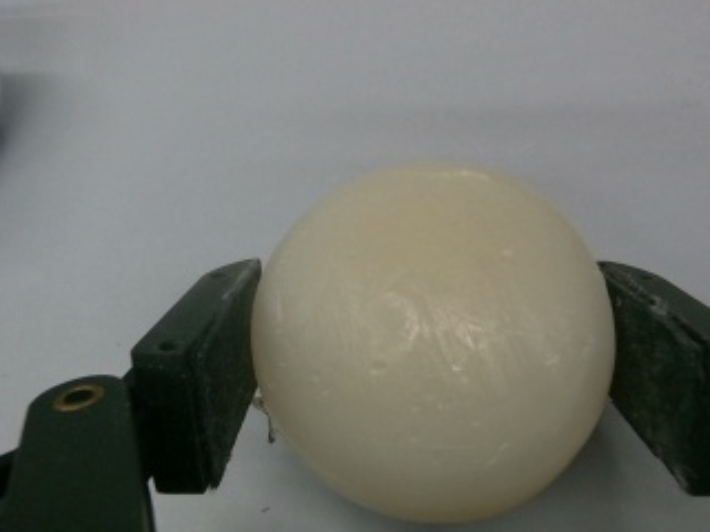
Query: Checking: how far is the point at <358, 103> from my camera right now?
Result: Approx. 0.155 meters
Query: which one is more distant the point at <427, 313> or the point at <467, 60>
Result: The point at <467, 60>
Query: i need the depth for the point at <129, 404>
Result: Approx. 0.063 meters
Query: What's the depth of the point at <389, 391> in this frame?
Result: Approx. 0.065 meters
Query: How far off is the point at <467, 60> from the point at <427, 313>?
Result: Approx. 0.113 meters
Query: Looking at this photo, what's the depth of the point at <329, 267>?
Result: Approx. 0.074 meters
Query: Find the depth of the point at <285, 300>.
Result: Approx. 0.074 meters
